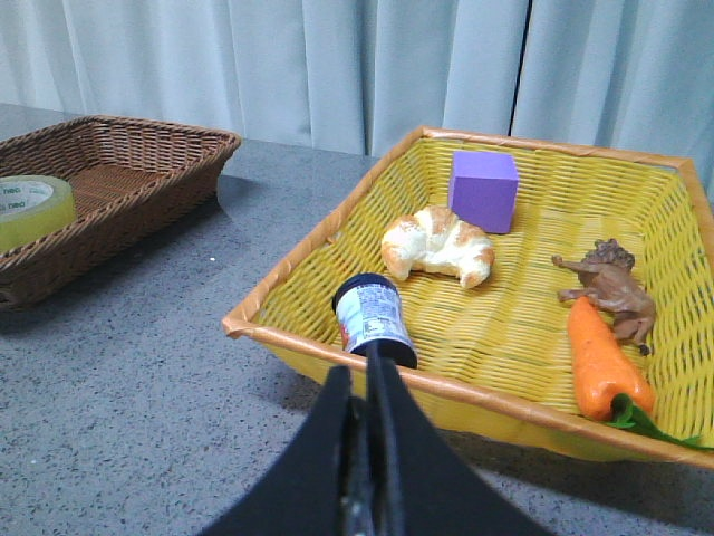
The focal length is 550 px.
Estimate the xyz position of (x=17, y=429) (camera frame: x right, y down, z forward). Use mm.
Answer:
(-206, 107, 339)

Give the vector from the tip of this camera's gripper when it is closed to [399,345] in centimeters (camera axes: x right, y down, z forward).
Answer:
(2.6, 2.4, 22.0)

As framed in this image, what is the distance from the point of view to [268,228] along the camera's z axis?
58.4 cm

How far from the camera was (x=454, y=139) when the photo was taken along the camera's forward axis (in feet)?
1.96

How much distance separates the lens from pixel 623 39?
2.090 feet

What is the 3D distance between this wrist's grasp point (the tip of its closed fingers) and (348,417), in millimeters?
26

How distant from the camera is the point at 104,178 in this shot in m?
0.67

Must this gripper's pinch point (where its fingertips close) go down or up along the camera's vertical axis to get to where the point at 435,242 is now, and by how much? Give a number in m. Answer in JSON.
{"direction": "up", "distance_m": 0.042}

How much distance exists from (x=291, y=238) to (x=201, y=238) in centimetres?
9.1

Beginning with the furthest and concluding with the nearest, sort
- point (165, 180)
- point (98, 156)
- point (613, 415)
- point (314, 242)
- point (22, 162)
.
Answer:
point (98, 156) > point (22, 162) > point (165, 180) > point (314, 242) > point (613, 415)

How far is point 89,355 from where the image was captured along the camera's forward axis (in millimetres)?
399

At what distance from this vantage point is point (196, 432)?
0.34 metres

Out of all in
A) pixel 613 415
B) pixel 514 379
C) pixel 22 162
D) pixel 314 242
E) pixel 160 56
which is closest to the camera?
pixel 613 415

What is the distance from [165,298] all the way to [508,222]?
325mm

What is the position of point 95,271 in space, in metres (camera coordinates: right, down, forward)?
(-0.232, 0.015, 0.497)

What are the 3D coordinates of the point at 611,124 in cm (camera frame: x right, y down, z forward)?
(32.1, -16.2, 68.8)

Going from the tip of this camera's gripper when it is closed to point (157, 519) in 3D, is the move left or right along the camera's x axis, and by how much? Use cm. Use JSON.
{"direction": "left", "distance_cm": 10.5}

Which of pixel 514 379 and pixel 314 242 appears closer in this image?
pixel 514 379

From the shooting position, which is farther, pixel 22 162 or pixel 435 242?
pixel 22 162

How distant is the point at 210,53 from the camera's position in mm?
817

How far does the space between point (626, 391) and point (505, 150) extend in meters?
0.34

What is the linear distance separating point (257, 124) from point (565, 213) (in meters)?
0.47

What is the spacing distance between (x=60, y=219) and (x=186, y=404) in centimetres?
22.5

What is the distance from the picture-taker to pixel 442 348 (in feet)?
1.31

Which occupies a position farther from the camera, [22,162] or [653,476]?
[22,162]

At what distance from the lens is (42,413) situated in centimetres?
35.0

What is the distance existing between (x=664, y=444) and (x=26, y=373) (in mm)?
392
